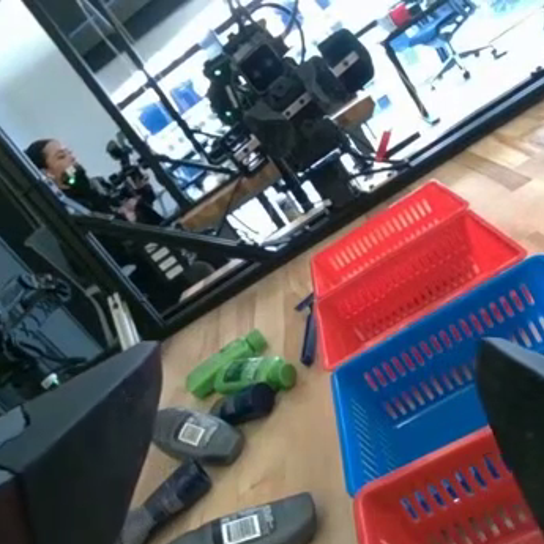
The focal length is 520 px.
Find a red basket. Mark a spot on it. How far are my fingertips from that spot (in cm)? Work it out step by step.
Where the fingertips would meet: pixel (333, 369), depth ≈ 10.9 cm
Red basket: pixel (413, 259), depth ≈ 43.6 cm
Forward = object depth - fingertip depth = 43.6 - 10.9 = 32.7 cm
Right of the fingertips ≈ 9.9 cm
Down from the fingertips ≈ -3.8 cm
Straight-line distance = √(forward² + right² + down²) = √(32.7² + 9.9² + (-3.8)²) = 34.4 cm
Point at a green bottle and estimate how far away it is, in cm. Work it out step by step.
Location: (248, 346)
Opposite edges: (189, 391), (260, 333)
Span in pixels = √((260 - 189)² + (391 - 333)²) = 92 px
Physical span ≈ 9.8 cm
Depth = focal length × physical span / span in pixels = 520 × 9.8 / 92 = 55.4 cm
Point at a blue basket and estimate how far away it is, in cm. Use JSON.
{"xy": [409, 410], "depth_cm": 34.5}
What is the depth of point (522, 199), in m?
0.502
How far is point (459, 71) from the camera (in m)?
4.120
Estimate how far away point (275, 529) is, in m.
0.308
